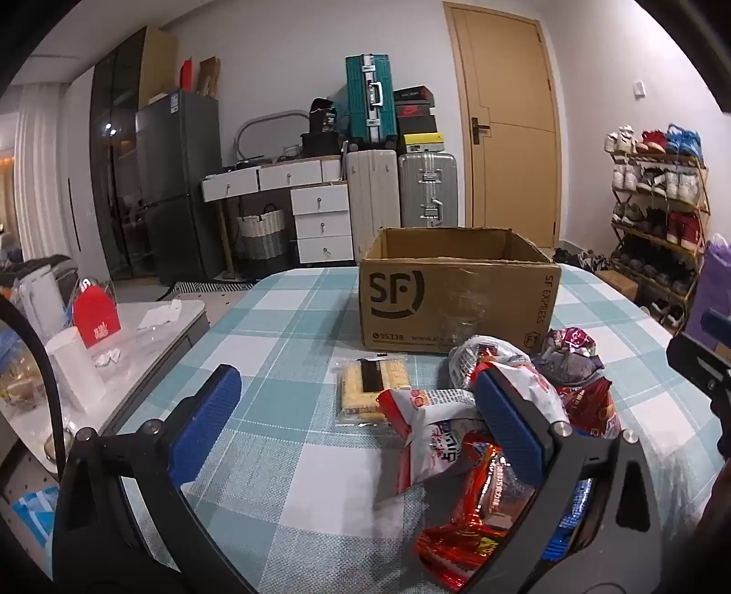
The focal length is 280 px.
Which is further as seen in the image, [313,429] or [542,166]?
[542,166]

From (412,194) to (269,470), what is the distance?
195.1 centimetres

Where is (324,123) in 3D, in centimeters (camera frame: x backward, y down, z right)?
(-184.1, -122.7, -24.9)

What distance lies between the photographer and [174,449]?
0.178ft

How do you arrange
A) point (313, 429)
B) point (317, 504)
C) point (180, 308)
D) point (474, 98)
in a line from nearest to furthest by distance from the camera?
point (317, 504), point (313, 429), point (180, 308), point (474, 98)

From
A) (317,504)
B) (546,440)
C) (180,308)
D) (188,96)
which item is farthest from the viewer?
(188,96)

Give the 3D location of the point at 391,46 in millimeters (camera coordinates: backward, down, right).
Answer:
(-1893, -2248, 315)

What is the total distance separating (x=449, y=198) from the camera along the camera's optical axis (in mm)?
1891

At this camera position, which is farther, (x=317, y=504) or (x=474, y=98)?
(x=474, y=98)

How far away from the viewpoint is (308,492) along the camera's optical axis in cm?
17.5

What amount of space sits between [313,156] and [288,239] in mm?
706

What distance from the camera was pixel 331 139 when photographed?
1815 mm

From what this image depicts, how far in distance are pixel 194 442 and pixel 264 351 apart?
314mm

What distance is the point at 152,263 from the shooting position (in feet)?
7.405

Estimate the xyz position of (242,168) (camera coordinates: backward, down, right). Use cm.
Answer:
(-192.8, -92.3, -89.8)

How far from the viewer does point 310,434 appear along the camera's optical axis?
234mm

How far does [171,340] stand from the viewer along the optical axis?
0.587 meters

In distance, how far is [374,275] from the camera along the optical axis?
1.011 ft

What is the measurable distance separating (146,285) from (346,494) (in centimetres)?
301.5

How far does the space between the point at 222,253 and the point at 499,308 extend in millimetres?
2505

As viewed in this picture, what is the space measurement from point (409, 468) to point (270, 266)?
2158 mm

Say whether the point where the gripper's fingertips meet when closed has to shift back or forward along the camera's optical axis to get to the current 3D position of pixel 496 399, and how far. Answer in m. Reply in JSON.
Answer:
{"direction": "back", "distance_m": 0.046}

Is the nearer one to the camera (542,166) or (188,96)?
(188,96)

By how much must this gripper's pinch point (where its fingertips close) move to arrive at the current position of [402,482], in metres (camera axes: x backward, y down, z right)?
(-0.013, 0.088, 0.029)

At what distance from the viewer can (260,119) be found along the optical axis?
209.6cm

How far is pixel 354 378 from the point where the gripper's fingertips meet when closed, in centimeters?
16.2

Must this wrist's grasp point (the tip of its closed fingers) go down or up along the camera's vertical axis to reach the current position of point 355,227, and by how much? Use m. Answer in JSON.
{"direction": "up", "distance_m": 0.467}
